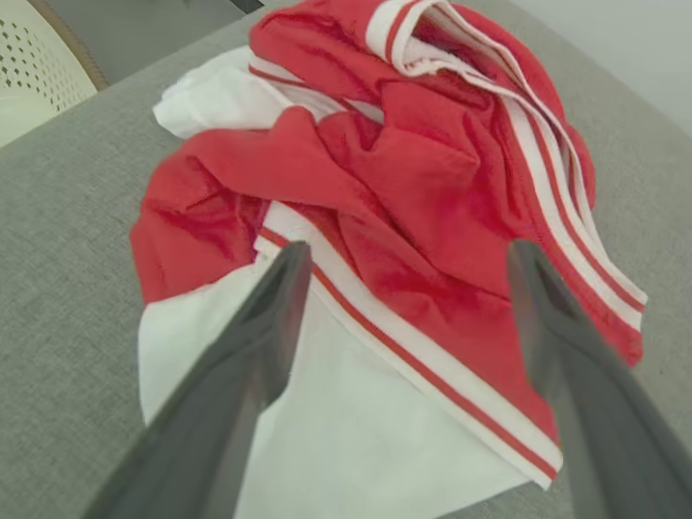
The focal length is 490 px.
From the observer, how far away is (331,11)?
18.2cm

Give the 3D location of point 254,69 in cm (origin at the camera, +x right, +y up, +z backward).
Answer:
(-3.7, 7.9, -20.3)

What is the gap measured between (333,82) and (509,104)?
7.5 cm

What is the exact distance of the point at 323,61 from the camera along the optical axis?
18.4cm

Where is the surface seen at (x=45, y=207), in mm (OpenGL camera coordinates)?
(-124, 22, -214)

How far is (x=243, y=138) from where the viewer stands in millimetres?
176

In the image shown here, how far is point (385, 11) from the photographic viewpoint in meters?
0.175

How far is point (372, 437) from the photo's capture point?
7.00 inches

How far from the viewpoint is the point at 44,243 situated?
205mm

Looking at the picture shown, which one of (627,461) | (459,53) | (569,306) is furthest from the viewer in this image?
(459,53)

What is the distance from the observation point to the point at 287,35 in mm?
189

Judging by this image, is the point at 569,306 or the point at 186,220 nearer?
the point at 569,306

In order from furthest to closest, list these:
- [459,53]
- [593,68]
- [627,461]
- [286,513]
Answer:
[593,68]
[459,53]
[286,513]
[627,461]

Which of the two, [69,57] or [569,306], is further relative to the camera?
[69,57]

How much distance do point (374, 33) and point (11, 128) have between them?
1.988ft

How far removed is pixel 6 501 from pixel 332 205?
141 millimetres

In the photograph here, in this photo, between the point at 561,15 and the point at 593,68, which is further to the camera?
the point at 561,15

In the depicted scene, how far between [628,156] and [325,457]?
10.38 inches

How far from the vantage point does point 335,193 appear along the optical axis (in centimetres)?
16.5

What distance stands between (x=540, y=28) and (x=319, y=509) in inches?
14.80

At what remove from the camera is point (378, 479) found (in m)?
0.172

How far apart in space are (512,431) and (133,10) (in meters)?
0.811

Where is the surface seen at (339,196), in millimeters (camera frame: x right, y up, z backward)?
(-2, 21, -165)
